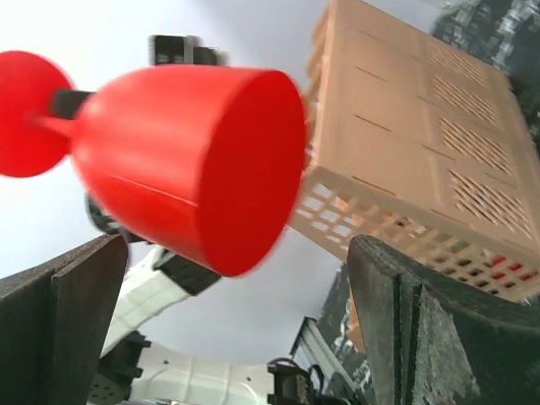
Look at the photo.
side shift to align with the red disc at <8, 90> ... left by 13.1 centimetres
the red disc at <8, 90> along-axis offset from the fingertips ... 11.1 centimetres
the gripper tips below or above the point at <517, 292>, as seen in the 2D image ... above
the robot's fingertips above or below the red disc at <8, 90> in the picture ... below
